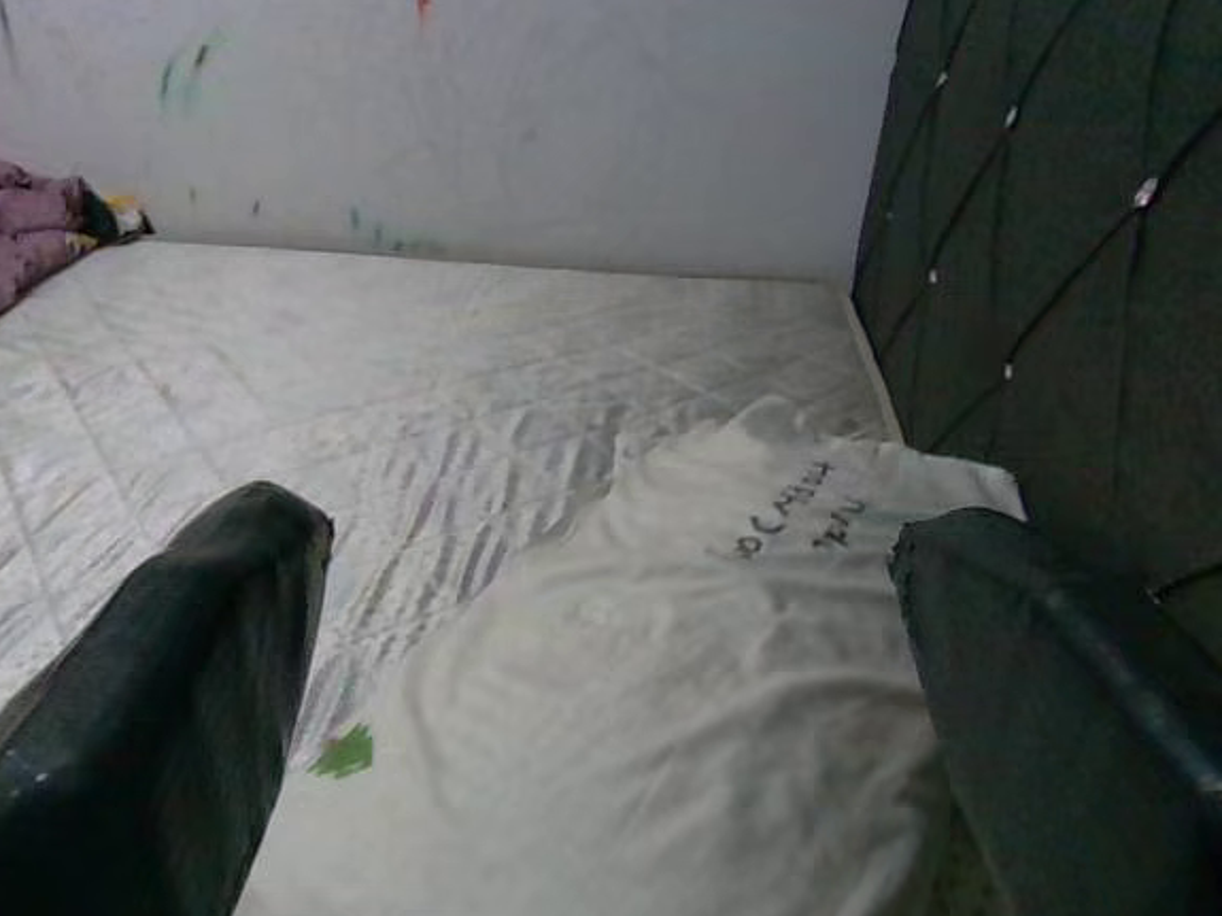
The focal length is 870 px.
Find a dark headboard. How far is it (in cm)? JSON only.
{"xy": [1040, 273], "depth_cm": 65.2}
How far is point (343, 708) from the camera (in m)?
0.653
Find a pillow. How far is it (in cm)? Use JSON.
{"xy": [649, 787], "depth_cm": 41.1}
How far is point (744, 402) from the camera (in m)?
1.052
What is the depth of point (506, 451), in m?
0.958
